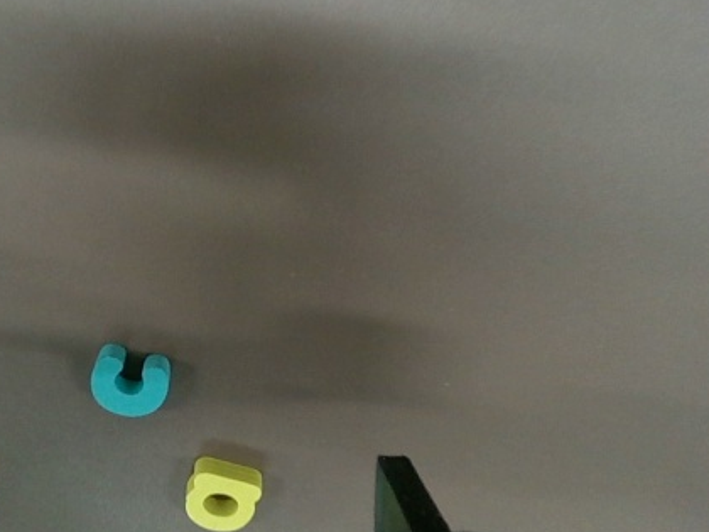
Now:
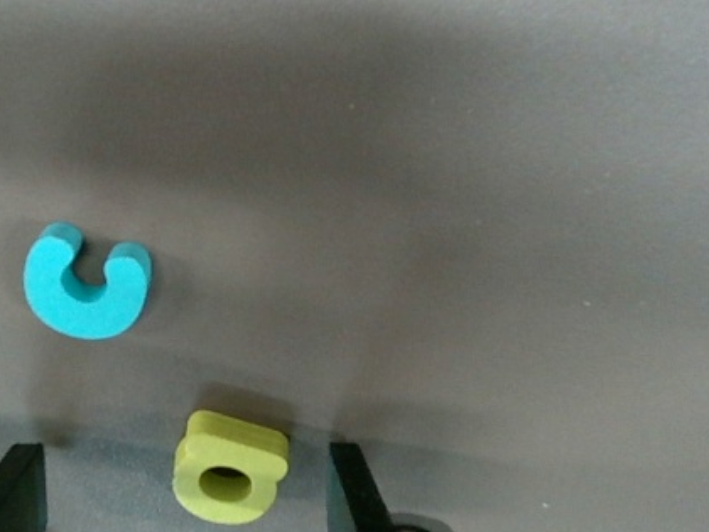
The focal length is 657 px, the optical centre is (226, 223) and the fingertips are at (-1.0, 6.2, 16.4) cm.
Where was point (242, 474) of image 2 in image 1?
[232, 498]
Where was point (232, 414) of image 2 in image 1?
[224, 459]
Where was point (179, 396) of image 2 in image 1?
[190, 447]
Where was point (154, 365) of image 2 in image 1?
[174, 429]
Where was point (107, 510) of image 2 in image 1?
[140, 525]
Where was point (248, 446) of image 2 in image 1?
[235, 480]
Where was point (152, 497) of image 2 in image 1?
[171, 515]
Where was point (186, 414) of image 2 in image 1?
[194, 459]
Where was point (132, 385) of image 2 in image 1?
[159, 442]
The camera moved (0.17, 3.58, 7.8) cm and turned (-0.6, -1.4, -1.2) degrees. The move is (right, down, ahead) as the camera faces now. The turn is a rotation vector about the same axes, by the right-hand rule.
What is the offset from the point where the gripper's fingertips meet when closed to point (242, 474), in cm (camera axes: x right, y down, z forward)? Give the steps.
In image 1: (232, 498)
Lens distortion: small
Without the rotation = (232, 498) rotated by (0.6, 1.4, 1.2) degrees = (242, 490)
Parallax in y = 490 - 474 = 16 px
Pixels from centre = 490 - 223 = 267 px
Depth = (focal length * move down - pixels from centre * move ahead) / parallax = (657 * 3.58 - 267 * 7.8) / 16 = (2352.06 - 2082.6) / 16 = 269.46 / 16 = 16.8 cm
Right of the camera = (x - centre x) * depth / focal length = (242 - 226) * 16.8 / 657 = 0.4 cm
Down from the camera = (y - centre y) * depth / focal length = (474 - 223) * 16.8 / 657 = 6.4 cm
From the fingertips = (right, down, depth) - fingertips = (0.4, 6.4, 16.8) - (-1.0, 6.2, 16.4) = (1.4, 0.2, 0.4) cm
Would closing now pinch that exact spot? yes
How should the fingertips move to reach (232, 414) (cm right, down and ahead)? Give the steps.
In image 1: (224, 459)
Lens distortion: small
Without the rotation = (224, 459) rotated by (0.6, 1.4, 1.2) degrees = (235, 451)
Parallax in y = 451 - 414 = 37 px
Pixels from centre = 451 - 223 = 228 px
Depth = (focal length * move down - pixels from centre * move ahead) / parallax = (657 * 3.58 - 228 * 7.8) / 37 = (2352.06 - 1778.4) / 37 = 573.66 / 37 = 15.5 cm
Right of the camera = (x - centre x) * depth / focal length = (232 - 226) * 15.5 / 657 = 0.1 cm
Down from the camera = (y - centre y) * depth / focal length = (414 - 223) * 15.5 / 657 = 4.5 cm
From the fingertips = (right, down, depth) - fingertips = (0.1, 4.5, 15.5) - (-1.0, 6.2, 16.4) = (1.1, -1.7, -0.9) cm
Would closing now pinch that exact spot? maybe
